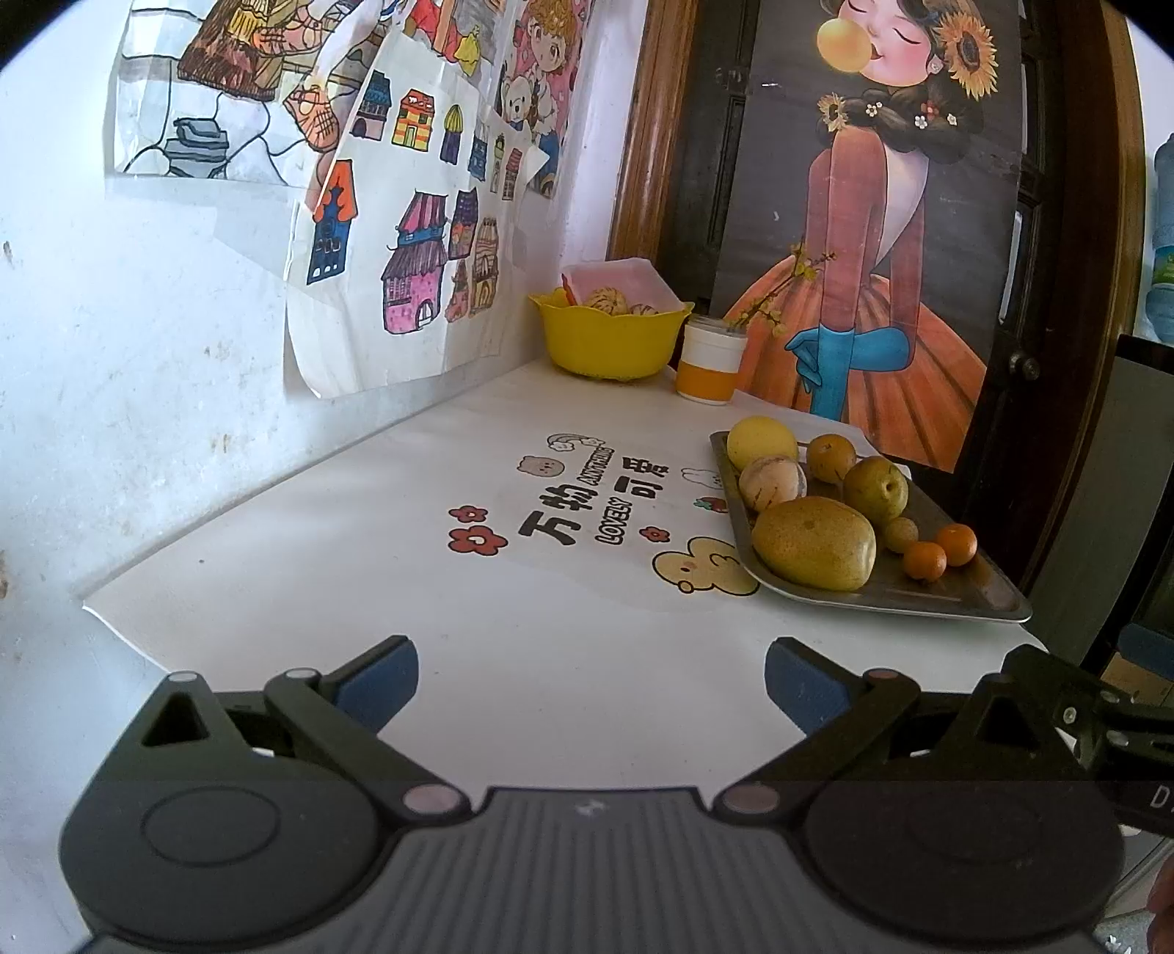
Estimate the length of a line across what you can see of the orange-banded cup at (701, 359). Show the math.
True size ~ 7.4 cm
Edge pixels: (681, 354), (738, 368)
Size in the image = sqrt((738 - 681)**2 + (368 - 354)**2) = 59 px
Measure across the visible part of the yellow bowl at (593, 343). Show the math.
True size ~ 16.7 cm
Edge pixels: (543, 328), (674, 344)
Size in the image = sqrt((674 - 543)**2 + (344 - 328)**2) = 132 px
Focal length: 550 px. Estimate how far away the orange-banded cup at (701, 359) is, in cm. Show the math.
Distance from the camera = focal length * true size / size in the image = 550 * 7.4 / 59 = 69.0 cm
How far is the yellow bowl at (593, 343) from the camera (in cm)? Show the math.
Distance from the camera = focal length * true size / size in the image = 550 * 16.7 / 132 = 69.6 cm
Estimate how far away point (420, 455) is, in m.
0.370
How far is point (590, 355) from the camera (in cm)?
64.9
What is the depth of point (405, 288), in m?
0.370
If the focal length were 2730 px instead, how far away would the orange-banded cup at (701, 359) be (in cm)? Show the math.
Distance from the camera = focal length * true size / size in the image = 2730 * 7.4 / 59 = 342.4 cm
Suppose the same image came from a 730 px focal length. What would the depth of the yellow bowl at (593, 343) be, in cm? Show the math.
Distance from the camera = focal length * true size / size in the image = 730 * 16.7 / 132 = 92.4 cm
